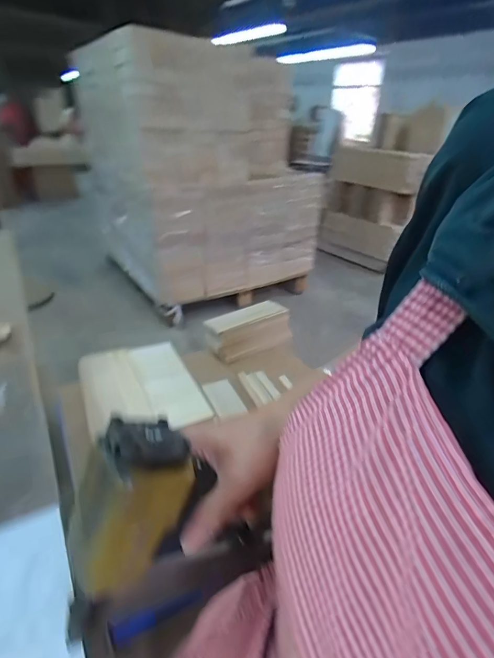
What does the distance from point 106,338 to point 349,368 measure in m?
1.66

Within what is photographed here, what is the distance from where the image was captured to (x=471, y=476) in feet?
0.42

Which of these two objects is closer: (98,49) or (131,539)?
(131,539)

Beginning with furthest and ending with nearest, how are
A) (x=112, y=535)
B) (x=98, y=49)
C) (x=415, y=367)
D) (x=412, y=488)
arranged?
(x=98, y=49), (x=112, y=535), (x=415, y=367), (x=412, y=488)

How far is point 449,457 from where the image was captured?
13.8cm

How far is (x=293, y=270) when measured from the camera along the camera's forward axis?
2.52 metres

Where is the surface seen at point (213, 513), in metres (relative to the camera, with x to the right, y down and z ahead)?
(-0.024, 0.134, 0.264)

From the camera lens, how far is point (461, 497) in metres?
0.13

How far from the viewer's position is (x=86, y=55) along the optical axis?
195.3cm

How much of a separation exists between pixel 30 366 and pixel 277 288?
194.7 centimetres

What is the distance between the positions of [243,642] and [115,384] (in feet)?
1.99

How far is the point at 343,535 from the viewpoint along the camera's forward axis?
15.8 cm

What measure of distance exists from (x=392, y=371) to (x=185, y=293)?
196.3 centimetres

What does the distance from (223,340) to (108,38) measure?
1.62 meters

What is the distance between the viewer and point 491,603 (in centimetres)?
11.0

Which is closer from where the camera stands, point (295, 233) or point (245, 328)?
point (245, 328)

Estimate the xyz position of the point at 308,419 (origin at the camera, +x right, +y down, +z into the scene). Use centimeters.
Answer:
(3.7, 5.4, 21.6)

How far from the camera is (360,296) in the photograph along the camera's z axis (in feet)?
7.64

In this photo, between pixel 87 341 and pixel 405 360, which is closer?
pixel 405 360

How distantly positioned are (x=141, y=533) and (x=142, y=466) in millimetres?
44

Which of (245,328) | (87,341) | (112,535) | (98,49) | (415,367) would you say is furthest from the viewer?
(98,49)

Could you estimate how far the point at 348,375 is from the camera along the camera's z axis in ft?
0.68

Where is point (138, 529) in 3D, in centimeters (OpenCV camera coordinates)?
(-6.7, 12.5, 22.6)
